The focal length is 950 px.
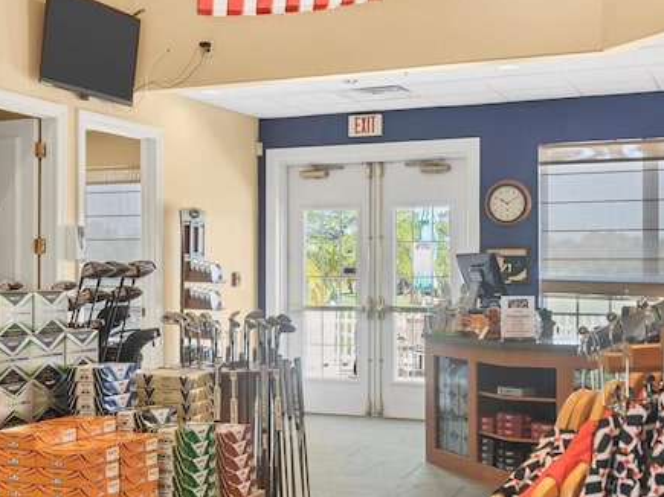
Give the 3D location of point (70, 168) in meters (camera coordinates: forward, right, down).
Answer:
(6.69, -1.85, -0.57)

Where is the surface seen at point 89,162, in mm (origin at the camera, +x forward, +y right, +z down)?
(8051, -2068, -735)

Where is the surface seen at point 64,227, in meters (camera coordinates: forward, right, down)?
(6.61, -1.87, -0.14)

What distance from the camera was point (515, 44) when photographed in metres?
6.34

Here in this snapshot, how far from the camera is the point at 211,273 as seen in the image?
8039 millimetres

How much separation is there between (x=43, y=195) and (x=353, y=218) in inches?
142

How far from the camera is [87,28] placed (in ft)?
21.9

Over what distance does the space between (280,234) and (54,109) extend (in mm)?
3439

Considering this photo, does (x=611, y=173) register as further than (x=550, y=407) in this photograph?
Yes

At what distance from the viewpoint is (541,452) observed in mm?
1968

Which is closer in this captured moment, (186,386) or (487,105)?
(186,386)

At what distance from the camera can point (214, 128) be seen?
8.68 meters

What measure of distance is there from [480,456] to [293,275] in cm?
360

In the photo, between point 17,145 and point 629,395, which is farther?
point 17,145

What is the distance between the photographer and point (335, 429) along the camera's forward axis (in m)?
8.54

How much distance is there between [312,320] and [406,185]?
1.68 metres

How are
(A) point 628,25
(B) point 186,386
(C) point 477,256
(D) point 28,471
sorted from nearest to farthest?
(D) point 28,471
(B) point 186,386
(A) point 628,25
(C) point 477,256

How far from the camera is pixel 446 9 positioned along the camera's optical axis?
21.4 ft

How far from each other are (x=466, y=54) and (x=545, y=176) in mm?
2384

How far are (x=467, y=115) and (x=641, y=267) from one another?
2.07 meters

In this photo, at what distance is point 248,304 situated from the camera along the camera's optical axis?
30.7ft

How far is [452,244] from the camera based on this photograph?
894cm

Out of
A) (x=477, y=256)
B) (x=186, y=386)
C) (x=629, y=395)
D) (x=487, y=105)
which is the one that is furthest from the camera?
(x=487, y=105)
